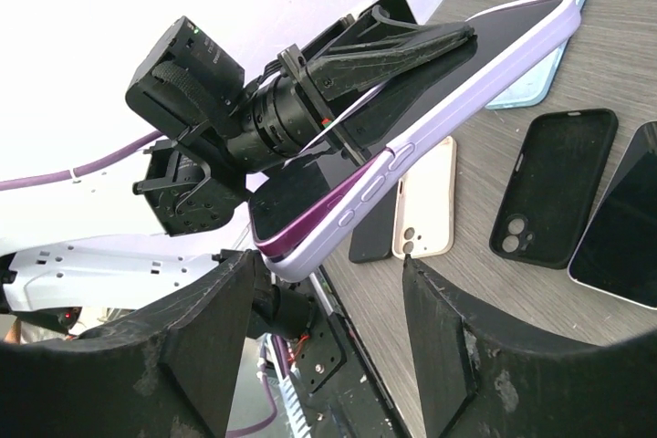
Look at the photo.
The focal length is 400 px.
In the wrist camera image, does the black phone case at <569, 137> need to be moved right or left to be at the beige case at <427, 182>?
Left

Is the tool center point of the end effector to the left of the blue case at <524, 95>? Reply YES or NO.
YES

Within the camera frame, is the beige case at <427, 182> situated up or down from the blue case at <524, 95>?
Down

